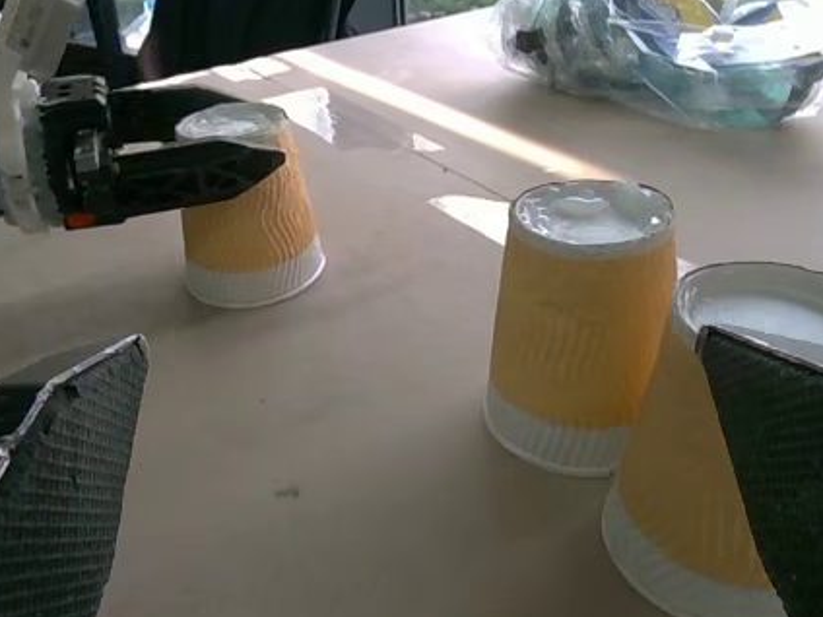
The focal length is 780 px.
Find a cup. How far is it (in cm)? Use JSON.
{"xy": [587, 282], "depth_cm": 23.8}
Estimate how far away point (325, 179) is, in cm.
51.3
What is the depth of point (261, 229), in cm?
36.0
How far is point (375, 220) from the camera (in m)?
0.451
